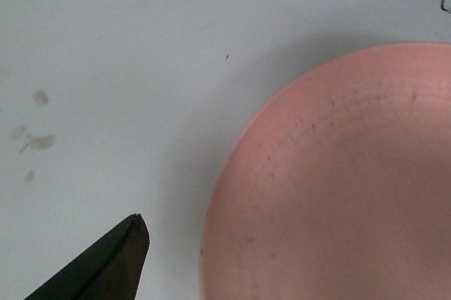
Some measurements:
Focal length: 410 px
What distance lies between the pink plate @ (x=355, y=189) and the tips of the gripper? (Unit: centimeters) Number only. 11.9
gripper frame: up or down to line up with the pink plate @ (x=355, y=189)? down
